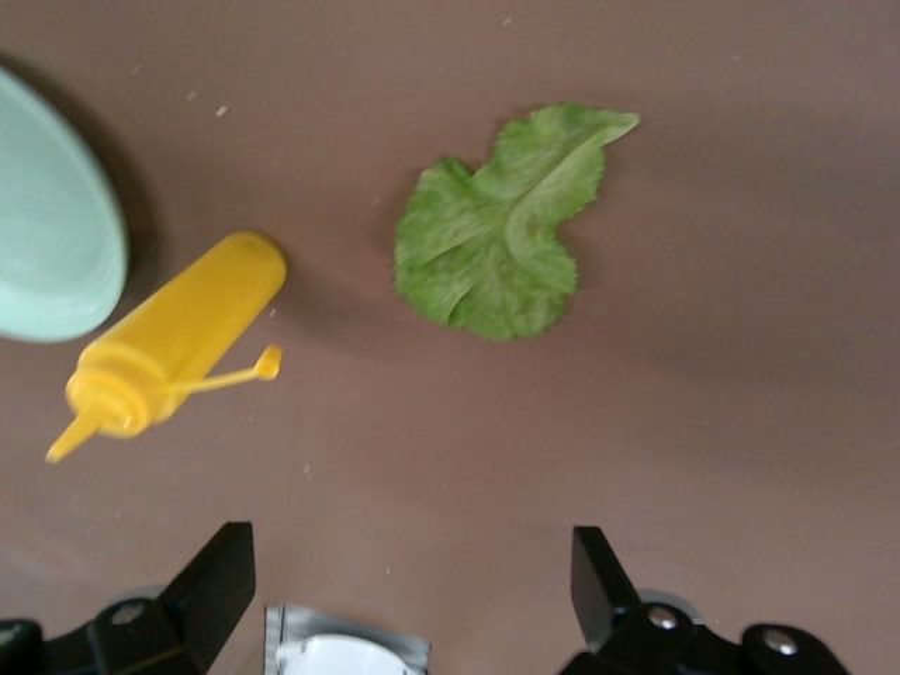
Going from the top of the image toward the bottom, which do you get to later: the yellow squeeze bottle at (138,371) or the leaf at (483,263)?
The yellow squeeze bottle
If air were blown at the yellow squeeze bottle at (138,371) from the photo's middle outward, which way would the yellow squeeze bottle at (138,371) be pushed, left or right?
Left
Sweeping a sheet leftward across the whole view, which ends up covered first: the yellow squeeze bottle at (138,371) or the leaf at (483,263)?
The leaf
